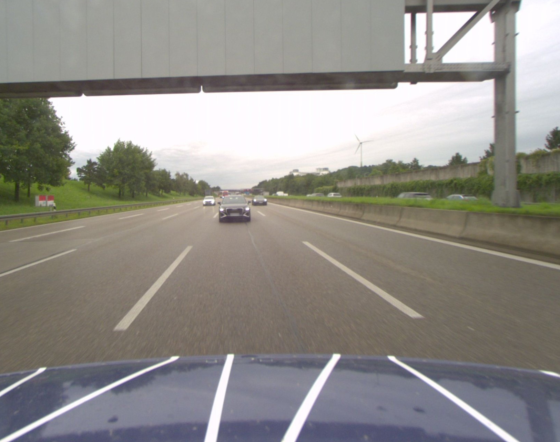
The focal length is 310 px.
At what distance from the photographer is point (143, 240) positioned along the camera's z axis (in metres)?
11.5

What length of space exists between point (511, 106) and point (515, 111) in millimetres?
191

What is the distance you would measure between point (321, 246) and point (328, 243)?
21.8 inches

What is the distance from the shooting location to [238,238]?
1163 cm

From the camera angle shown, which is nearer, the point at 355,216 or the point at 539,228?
the point at 539,228

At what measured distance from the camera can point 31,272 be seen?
21.5ft

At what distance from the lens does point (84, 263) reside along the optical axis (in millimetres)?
7555

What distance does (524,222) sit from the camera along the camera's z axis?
27.1 ft

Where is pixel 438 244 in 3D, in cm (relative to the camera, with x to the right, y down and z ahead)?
(437, 63, 989)

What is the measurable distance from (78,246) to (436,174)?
61609 mm

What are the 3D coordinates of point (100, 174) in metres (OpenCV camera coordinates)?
(-35.11, -8.90, 55.78)

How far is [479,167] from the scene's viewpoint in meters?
50.9

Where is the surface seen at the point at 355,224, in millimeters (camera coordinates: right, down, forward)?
(3355, 135, 15517)

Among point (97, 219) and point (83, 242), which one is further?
point (97, 219)

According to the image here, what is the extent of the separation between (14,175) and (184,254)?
30.7 meters

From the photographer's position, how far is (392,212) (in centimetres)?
1417

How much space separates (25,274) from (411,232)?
473 inches

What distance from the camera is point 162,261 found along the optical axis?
25.6 feet

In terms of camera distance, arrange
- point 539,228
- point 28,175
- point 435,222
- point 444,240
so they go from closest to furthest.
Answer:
1. point 539,228
2. point 444,240
3. point 435,222
4. point 28,175

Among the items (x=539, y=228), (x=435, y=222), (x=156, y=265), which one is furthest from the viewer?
(x=435, y=222)

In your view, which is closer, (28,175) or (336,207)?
(336,207)

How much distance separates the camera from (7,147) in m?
25.0

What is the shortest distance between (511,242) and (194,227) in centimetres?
1233
